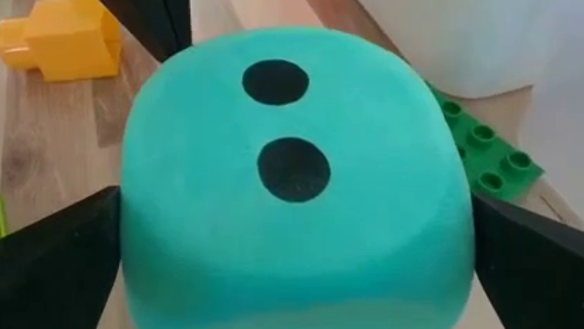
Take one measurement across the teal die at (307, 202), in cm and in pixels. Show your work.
Physical size ≈ 7.8 cm
Opposite edges: (121, 211), (468, 195)
Size in pixels = √((468 − 121)² + (211 − 195)²) = 347 px
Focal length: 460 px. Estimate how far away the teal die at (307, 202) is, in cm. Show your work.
Distance = focal length × physical size / size in pixels = 460 × 7.8 / 347 = 10.3 cm
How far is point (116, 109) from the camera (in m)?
0.224
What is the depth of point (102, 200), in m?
0.097
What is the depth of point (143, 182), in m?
0.102
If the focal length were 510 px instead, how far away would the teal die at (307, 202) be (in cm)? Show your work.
Distance = focal length × physical size / size in pixels = 510 × 7.8 / 347 = 11.5 cm
